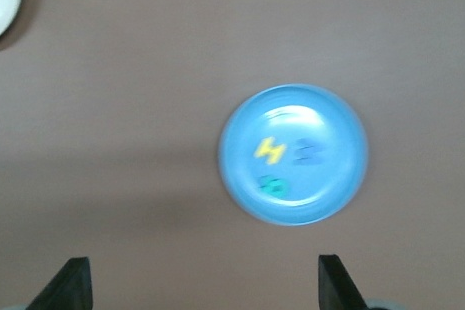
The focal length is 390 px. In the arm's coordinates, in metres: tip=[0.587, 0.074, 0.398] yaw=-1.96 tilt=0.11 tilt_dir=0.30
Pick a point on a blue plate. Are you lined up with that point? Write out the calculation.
Blue plate: pixel (292, 159)
Going straight down, the gripper lands at: (240, 154)
Offset right in the picture ≈ 0.074 m
Offset up in the picture ≈ -0.009 m
Picture right, in the arm's axes = (cos(yaw), sin(yaw)) = (cos(-1.96), sin(-1.96)) = (-0.379, -0.925)
Picture up, in the arm's axes = (-sin(yaw), cos(yaw)) = (0.925, -0.379)
Move = offset right × picture right + offset up × picture up = 0.074 × (-0.379, -0.925) + (-0.009) × (0.925, -0.379) = (-0.036, -0.065) m
New position = tip + move = (0.587, 0.074) + (-0.036, -0.065) = (0.551, 0.009) m
Distance to move = √((-0.036)² + (-0.065)²) = 0.074 m
Lined up (within 0.02 m)? 0.074 ≥ 0.02, so no
